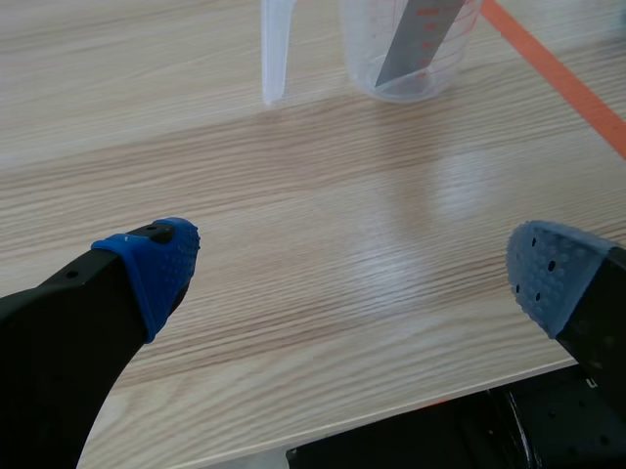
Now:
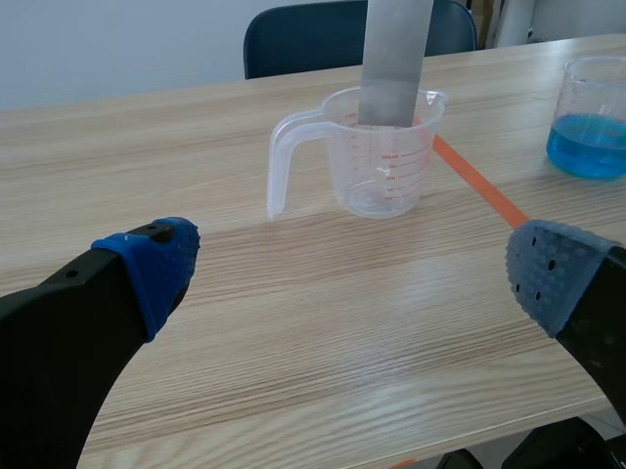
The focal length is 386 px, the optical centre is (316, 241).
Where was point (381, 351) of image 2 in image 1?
[410, 274]
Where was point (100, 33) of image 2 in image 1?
out of view
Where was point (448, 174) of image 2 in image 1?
[493, 40]
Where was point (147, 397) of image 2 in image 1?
hidden
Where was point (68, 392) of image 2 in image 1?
on the gripper
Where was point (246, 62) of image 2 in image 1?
out of view
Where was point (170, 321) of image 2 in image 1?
hidden
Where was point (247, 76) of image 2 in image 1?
out of view
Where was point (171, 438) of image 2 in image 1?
[165, 381]
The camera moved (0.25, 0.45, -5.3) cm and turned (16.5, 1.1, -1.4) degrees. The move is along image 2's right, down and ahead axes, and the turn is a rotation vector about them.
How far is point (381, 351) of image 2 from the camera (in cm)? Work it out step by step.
In image 1: (410, 274)
Lens distortion: small
Without the rotation = (410, 274) rotated by (-16.5, -1.1, 1.4) degrees = (406, 394)
Shift in y = 394 - 351 = 43 px
Pixels from centre = 394 - 241 = 153 px
Depth = (focal length * move down - pixels from centre * move ahead) / shift = (386 * 0.45 - 153 * (-5.3)) / 43 = (173.7 - (-810.9)) / 43 = 984.6 / 43 = 22.9 cm
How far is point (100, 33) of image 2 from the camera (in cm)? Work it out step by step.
In image 1: out of view, so can't triangulate
Estimated depth ≈ 80.1 cm
